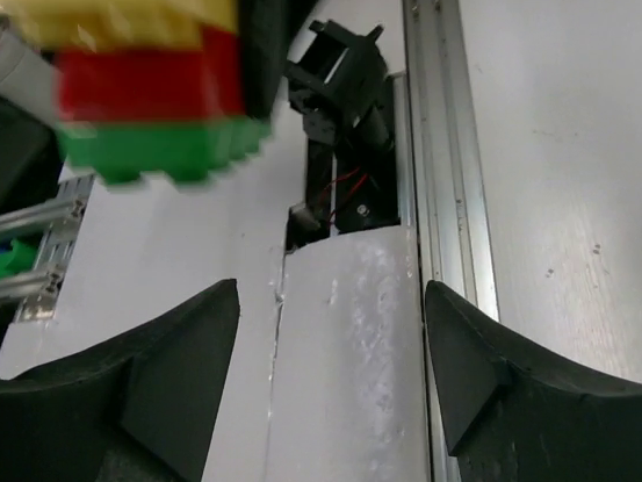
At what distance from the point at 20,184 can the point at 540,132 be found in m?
1.904

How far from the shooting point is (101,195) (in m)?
0.708

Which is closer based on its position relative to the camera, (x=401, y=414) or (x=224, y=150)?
(x=224, y=150)

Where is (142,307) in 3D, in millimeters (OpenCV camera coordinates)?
(-217, 80, 568)

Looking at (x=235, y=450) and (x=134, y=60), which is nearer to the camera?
(x=134, y=60)

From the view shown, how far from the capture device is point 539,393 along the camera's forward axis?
0.061m

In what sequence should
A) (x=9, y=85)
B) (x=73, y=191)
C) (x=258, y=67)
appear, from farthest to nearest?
1. (x=73, y=191)
2. (x=9, y=85)
3. (x=258, y=67)

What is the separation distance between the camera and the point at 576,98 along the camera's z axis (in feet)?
1.387

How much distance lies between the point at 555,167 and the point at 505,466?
39.4cm

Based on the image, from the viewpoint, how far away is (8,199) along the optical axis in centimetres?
174.4

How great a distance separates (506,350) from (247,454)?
1.293 ft

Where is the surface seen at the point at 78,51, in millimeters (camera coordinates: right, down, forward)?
(-47, -37, 90)

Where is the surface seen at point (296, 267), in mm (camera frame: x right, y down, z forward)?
(-25, 28, 486)

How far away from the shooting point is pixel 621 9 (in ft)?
1.446

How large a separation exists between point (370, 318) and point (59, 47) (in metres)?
0.361

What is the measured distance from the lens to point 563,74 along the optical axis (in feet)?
1.444

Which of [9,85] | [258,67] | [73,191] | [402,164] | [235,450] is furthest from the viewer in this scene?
[73,191]

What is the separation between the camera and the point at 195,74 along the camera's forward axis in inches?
3.58

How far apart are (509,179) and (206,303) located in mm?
371

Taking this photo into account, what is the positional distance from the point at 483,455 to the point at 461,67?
1.644 feet

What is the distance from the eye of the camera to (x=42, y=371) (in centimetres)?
8.1

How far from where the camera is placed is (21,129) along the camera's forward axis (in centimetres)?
183.9

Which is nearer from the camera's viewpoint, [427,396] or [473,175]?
[427,396]
